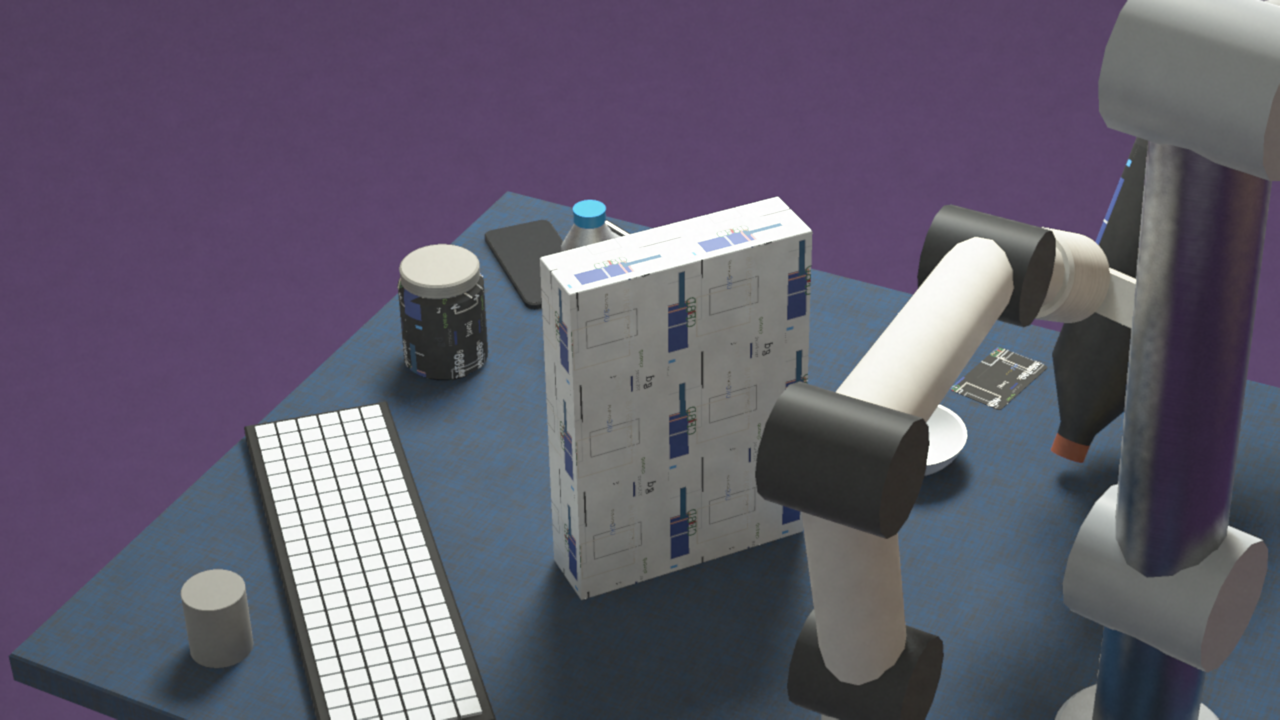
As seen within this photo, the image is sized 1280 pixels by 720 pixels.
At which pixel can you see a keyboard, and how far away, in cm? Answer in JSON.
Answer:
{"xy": [363, 571], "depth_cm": 192.9}

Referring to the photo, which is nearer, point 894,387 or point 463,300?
point 894,387

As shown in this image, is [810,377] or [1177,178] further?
[810,377]

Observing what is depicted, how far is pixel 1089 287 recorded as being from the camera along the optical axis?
1861mm

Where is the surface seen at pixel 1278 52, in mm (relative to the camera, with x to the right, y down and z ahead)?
(361, -174, 1329)

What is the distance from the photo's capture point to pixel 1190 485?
1540mm

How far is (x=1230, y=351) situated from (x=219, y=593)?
0.81 metres

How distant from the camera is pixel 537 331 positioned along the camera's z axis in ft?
7.34

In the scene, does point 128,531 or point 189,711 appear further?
point 128,531

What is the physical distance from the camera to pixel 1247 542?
1.59m

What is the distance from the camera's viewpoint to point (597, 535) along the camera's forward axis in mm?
1885

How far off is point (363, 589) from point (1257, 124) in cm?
87.0

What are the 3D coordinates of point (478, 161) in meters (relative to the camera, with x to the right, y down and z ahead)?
(-0.286, -0.351, 4.163)

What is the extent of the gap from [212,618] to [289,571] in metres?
0.12

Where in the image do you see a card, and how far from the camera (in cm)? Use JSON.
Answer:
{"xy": [999, 378], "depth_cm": 216.1}

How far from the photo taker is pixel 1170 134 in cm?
137.9

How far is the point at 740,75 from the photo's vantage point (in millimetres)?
4411

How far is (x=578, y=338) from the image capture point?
177.1 cm

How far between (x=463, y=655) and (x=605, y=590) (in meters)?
0.14
